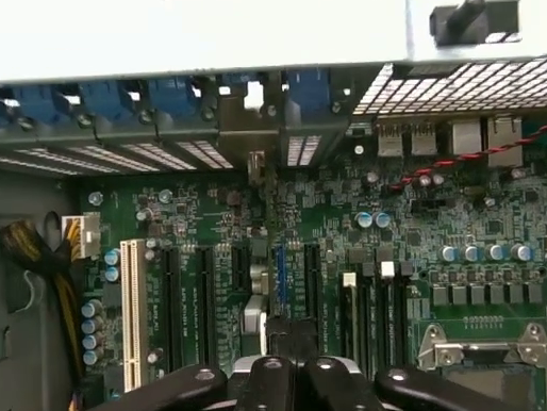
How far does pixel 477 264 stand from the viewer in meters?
0.237

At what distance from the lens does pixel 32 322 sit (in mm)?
208

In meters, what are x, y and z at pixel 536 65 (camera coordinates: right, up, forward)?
(0.090, 0.048, 0.144)

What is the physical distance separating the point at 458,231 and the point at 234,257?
0.417 feet

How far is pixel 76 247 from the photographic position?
0.217 metres

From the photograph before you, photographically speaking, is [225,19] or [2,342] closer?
[225,19]

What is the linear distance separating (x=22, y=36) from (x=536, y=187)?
0.254 m

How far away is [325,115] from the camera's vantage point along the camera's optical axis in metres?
0.133

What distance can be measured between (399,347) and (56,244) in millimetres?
199

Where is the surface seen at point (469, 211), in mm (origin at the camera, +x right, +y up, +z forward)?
(111, -3, 239)

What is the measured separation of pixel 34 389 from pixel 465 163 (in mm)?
260

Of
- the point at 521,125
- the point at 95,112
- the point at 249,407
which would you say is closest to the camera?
the point at 249,407

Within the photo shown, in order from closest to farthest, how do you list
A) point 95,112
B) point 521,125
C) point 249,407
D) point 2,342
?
point 249,407
point 95,112
point 2,342
point 521,125

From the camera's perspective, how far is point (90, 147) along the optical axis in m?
0.153

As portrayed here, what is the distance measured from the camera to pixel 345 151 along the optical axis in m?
0.239

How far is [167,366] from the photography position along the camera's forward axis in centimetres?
23.8

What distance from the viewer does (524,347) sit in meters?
0.231

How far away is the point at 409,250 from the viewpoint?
9.41 inches

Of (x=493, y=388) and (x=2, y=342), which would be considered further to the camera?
(x=493, y=388)

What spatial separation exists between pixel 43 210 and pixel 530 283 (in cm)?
27.0

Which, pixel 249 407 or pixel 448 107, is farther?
pixel 448 107

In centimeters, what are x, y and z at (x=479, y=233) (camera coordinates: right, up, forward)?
(11.7, -1.6, 23.8)
